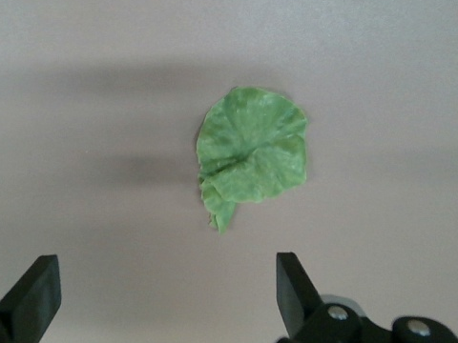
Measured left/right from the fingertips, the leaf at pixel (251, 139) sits 6.7 centimetres to the right.
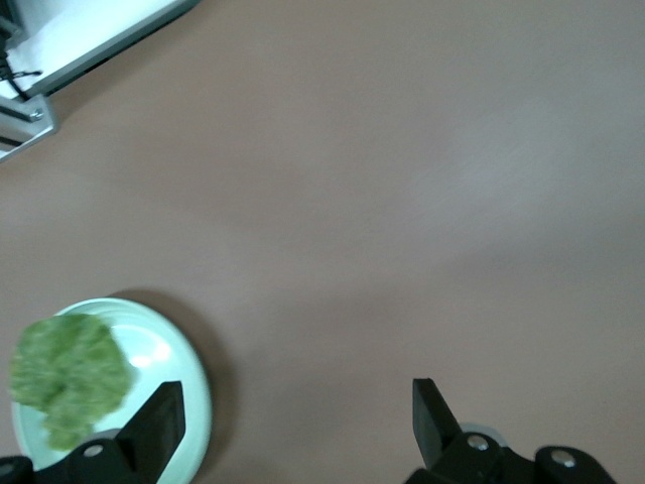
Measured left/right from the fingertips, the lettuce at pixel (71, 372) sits 22.7 centimetres to the left.
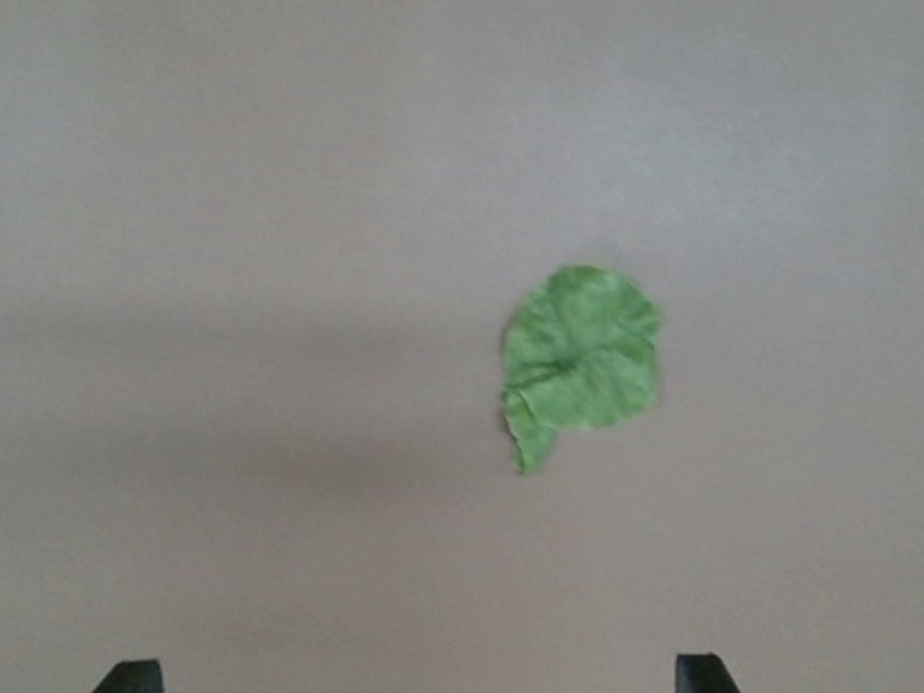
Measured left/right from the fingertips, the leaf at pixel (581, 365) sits 8.3 centimetres to the right.
